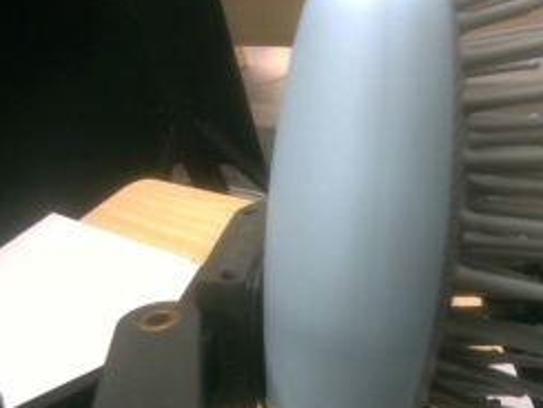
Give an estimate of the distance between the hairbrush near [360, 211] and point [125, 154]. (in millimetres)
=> 1459mm
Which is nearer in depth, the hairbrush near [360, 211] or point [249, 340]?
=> the hairbrush near [360, 211]
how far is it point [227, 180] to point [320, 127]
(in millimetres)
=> 1598mm
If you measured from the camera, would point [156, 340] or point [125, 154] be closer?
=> point [156, 340]
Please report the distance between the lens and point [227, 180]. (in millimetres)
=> 1651mm
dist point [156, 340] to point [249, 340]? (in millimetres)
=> 15mm
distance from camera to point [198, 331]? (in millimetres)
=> 76mm
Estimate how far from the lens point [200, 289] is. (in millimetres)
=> 84mm
